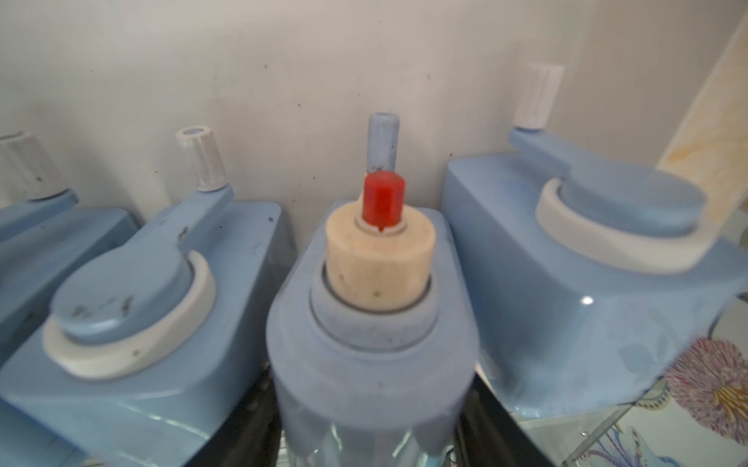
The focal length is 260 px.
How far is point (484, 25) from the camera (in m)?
0.094
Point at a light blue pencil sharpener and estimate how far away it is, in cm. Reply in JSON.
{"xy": [141, 362], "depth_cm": 6.0}
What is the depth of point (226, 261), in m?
0.088
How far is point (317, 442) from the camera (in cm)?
6.1
